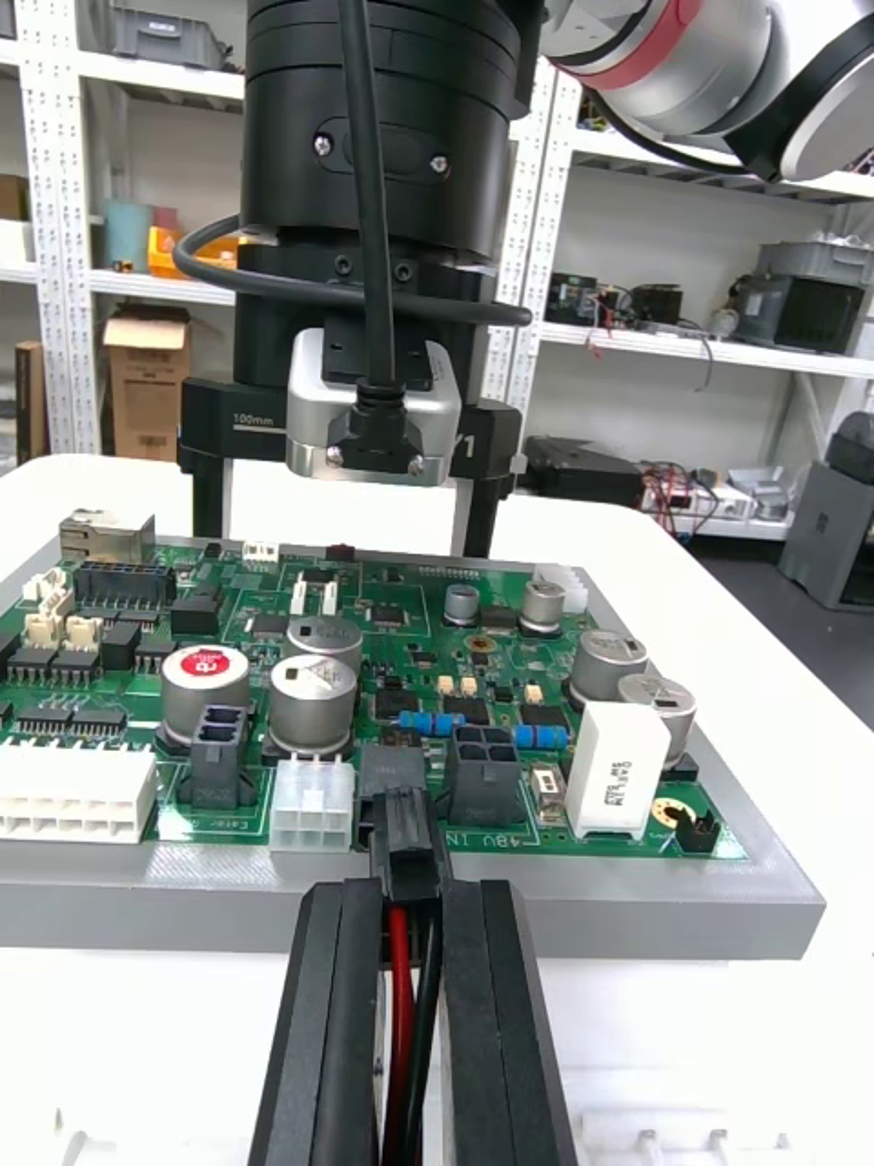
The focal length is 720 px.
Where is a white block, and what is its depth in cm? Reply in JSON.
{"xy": [618, 771], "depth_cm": 13.8}
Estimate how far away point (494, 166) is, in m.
0.242
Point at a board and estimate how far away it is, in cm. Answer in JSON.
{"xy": [244, 593], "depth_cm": 22.5}
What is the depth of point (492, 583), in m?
0.261
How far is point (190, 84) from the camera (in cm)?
194.9
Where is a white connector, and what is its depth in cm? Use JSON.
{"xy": [35, 791], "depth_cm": 12.2}
